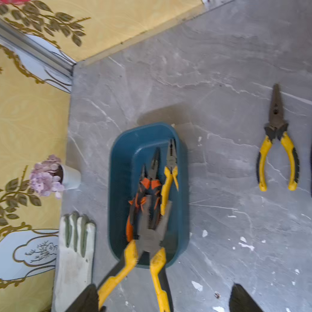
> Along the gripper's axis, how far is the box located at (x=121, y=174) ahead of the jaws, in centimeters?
roughly 33.8 cm
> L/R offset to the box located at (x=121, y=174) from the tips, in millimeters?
left: 86 mm
